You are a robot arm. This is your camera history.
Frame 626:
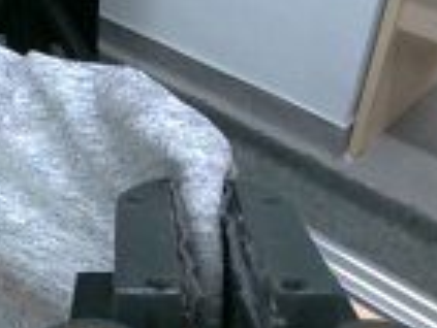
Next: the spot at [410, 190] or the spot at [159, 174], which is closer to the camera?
spot at [159, 174]
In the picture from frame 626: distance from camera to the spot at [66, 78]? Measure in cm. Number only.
14.1
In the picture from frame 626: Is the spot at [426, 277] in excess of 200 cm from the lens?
No
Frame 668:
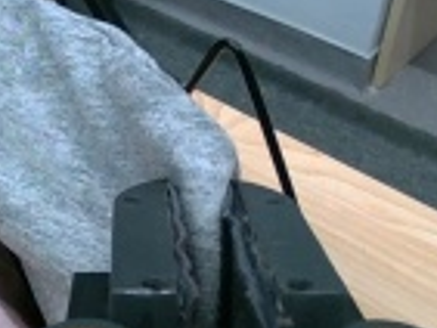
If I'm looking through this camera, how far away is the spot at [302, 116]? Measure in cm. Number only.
144.9
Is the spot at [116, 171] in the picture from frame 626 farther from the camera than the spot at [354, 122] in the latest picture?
No
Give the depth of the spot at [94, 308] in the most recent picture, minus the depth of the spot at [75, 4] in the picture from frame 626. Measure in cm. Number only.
-148.0
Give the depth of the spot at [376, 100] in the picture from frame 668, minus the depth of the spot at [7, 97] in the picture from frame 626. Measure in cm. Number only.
136.0
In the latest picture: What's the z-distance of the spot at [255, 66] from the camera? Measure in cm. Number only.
157.5
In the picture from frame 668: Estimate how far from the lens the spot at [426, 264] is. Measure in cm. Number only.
38.1
